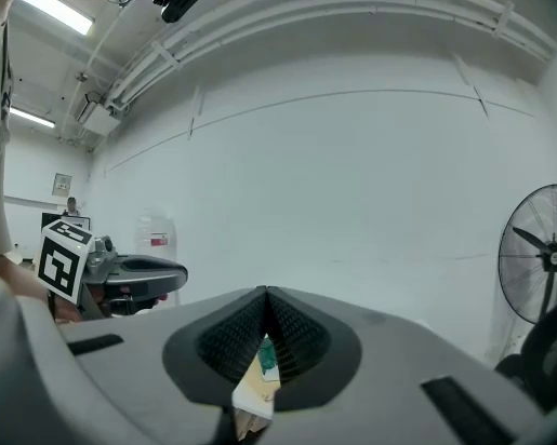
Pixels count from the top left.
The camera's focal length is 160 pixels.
the teal bag @ [267, 356] distance to camera: 0.4 m
point [128, 142] distance to camera: 1.9 m
nearest pick (point [405, 167], point [229, 90]): point [405, 167]
